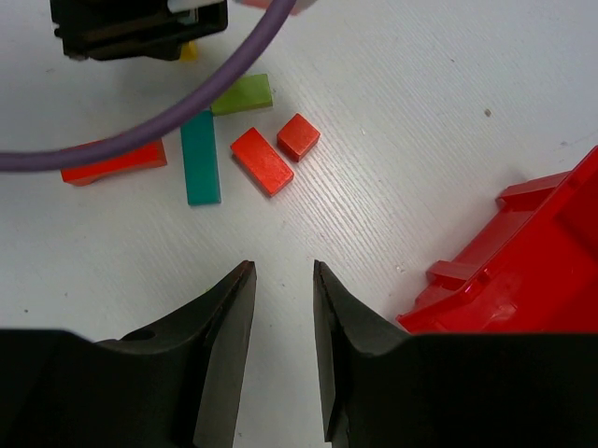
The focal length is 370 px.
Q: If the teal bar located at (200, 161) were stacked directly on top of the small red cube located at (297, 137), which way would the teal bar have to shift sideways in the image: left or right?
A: Right.
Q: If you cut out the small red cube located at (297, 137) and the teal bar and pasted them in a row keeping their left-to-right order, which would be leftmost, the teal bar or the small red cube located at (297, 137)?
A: The teal bar.
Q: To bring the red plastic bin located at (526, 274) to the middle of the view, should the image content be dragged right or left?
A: Left.
